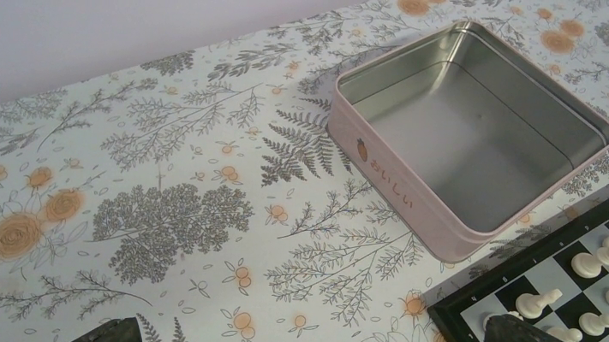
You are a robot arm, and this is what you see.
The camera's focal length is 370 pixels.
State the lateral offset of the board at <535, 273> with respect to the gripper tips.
6.9 in right
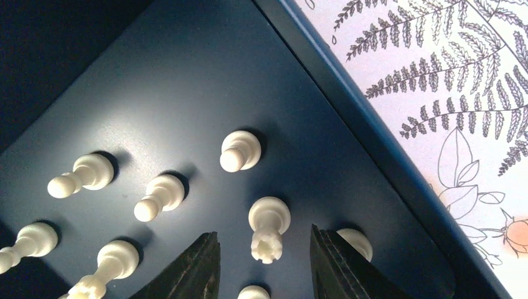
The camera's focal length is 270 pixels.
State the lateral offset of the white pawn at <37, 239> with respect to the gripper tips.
4.1 in left
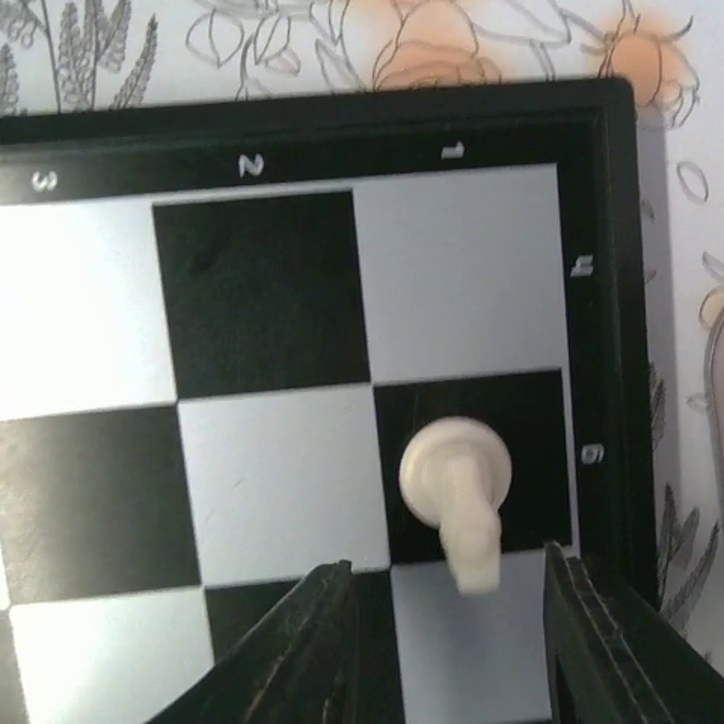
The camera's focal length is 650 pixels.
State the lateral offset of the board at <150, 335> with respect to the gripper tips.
2.0 in left
